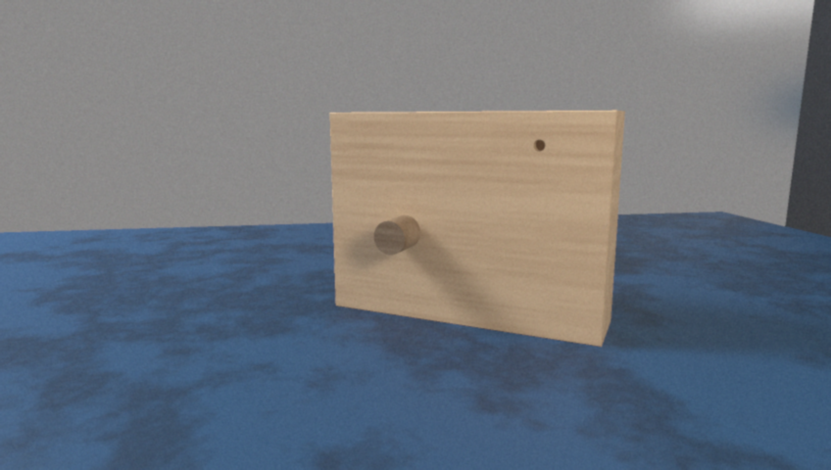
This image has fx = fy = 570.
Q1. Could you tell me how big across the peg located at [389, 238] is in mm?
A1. Approx. 19 millimetres

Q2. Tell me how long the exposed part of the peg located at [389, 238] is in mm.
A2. Approx. 21 millimetres

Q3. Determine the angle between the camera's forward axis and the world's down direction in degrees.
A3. Approx. 78 degrees

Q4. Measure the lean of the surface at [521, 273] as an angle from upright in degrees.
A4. Approx. 0 degrees

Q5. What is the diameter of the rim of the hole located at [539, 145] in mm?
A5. Approx. 6 millimetres

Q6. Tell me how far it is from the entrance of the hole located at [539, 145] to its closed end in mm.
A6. Approx. 5 millimetres

